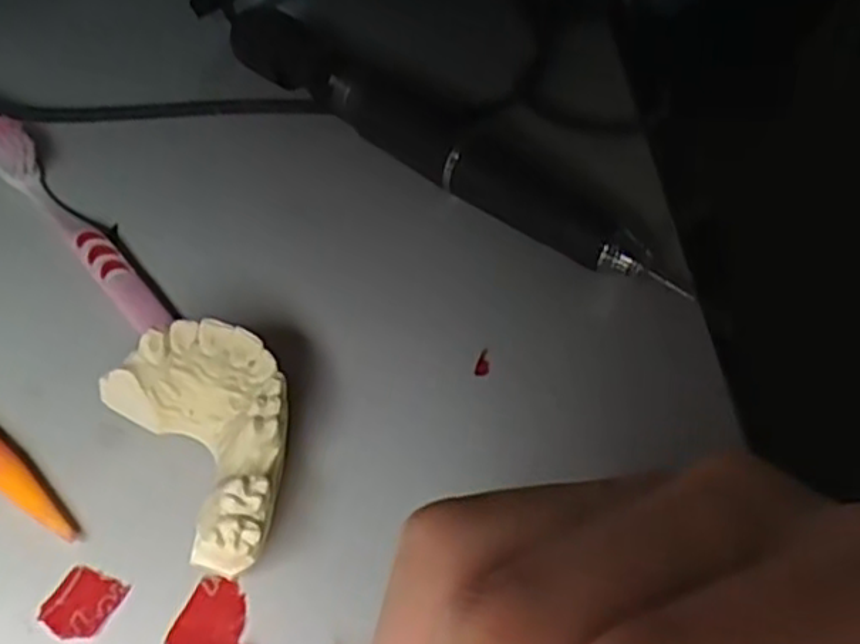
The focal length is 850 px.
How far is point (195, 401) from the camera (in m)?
0.20
